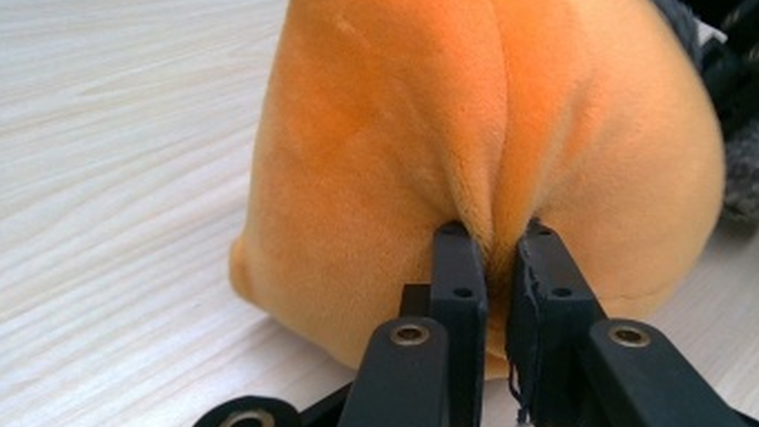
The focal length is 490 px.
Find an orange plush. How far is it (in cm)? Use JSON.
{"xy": [487, 101], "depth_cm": 8.2}
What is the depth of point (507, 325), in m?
0.095
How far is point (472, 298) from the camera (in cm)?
7.5
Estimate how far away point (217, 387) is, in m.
0.147
